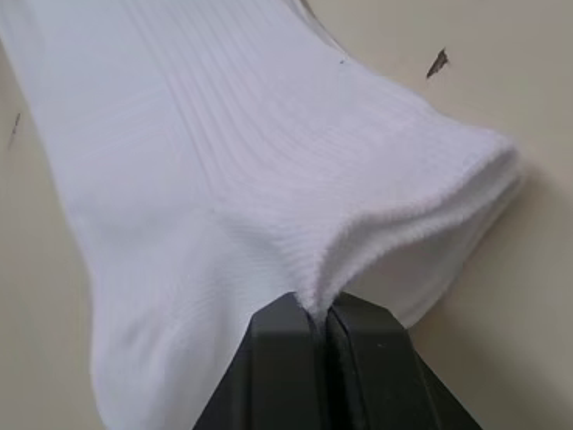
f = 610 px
Compute the depth of the point at <520, 426> in camera coordinates. In centimeters, please.
10.2
Compute the depth of the point at <256, 165> in camera coordinates. In centimeters, please.
13.5
Compute the depth of the point at <510, 17> in camera coordinates. In centimeters, please.
13.0
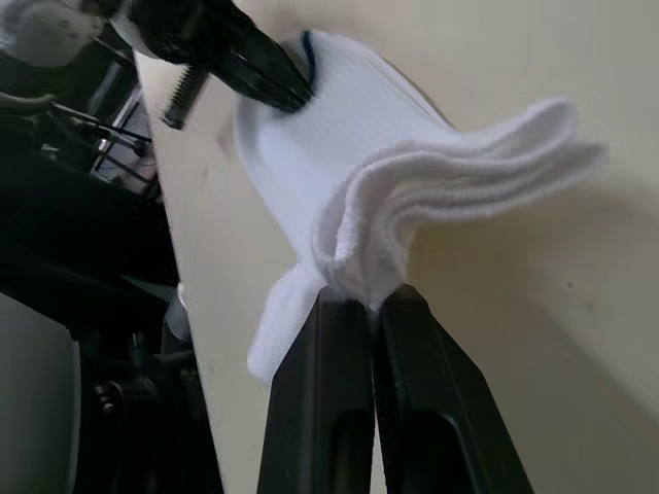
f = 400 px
Compute the depth of the point at <333, 336> in camera coordinates. In centimeters, please.
6.9
Compute the depth of the point at <287, 409> in camera coordinates. In centimeters, please.
6.1
Compute the depth of the point at <418, 385> in camera coordinates. In centimeters, please.
6.2
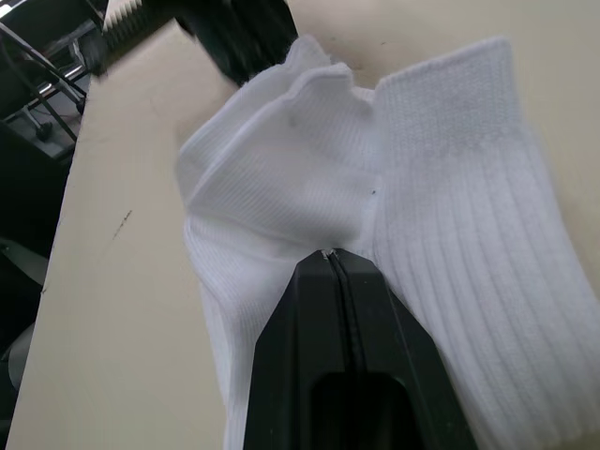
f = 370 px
Compute the depth of the point at <501, 217> in camera coordinates. In centimeters, please.
7.5
Compute the depth of the point at <458, 74> in camera coordinates. In centimeters, please.
8.2
Compute the depth of the point at <197, 199> in camera coordinates. In centimeters, please.
10.1
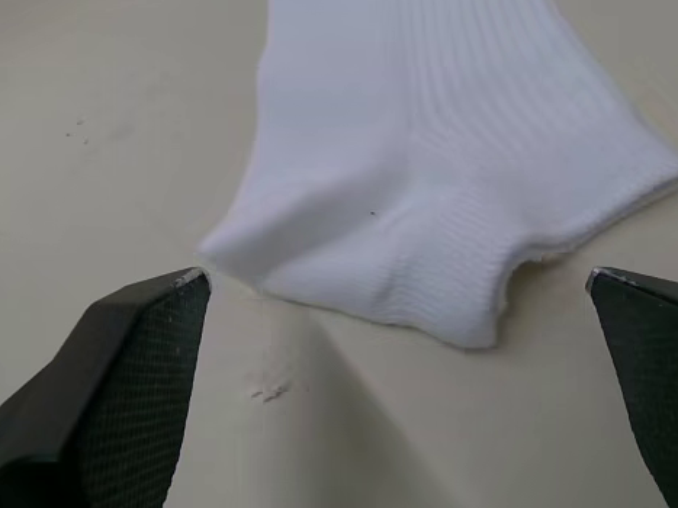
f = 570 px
Compute the depth of the point at <127, 320> in camera coordinates. In centimeters, please.
7.2
Compute the depth of the point at <373, 428> in camera coordinates. In centimeters, please.
11.2
Compute the depth of the point at <389, 440> in camera coordinates. In centimeters, please.
11.1
